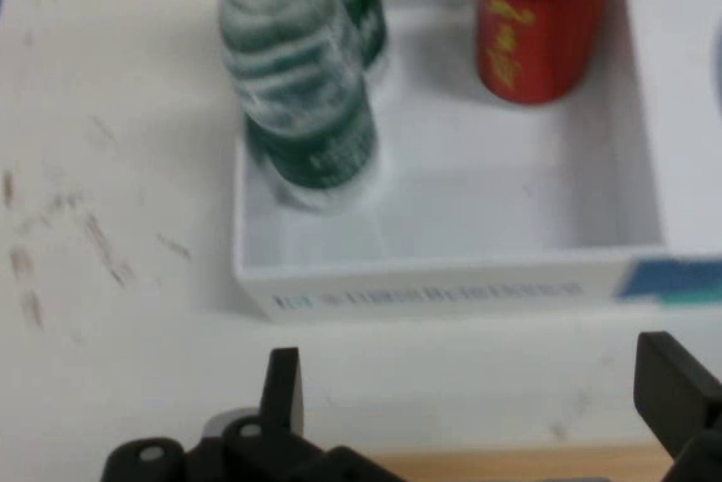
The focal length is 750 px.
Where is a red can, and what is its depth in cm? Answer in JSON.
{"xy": [536, 40], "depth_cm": 37.8}
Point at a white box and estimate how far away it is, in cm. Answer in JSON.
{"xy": [442, 291], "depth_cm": 37.0}
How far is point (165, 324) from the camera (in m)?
0.436
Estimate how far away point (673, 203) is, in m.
0.337
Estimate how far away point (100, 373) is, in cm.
43.3
